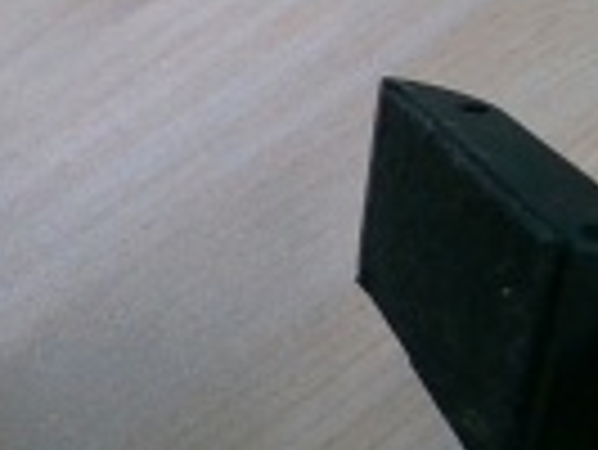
estimated 3D distance, pixel (496,294) to pixel (123,195) = 3 inches
pixel (227,29)–pixel (465,272) distance = 3 inches
depth at pixel (285,110) = 6 inches
camera proximity pixel (465,272) vs pixel (123,195) = pixel (465,272)
